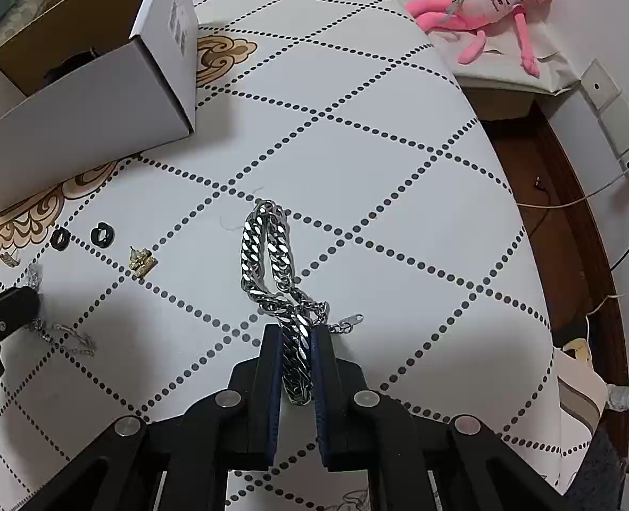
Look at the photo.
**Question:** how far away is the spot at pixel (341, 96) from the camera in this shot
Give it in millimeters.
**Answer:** The depth is 162 mm.

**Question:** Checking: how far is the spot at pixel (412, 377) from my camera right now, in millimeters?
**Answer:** 124 mm.

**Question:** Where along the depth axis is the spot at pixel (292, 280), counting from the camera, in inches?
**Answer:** It's roughly 5.4 in from the lens.

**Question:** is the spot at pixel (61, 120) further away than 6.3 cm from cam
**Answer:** yes

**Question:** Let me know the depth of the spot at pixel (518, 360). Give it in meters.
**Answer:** Maybe 0.121 m.

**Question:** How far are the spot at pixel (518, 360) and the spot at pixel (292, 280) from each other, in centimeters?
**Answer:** Estimated: 10.8 cm.

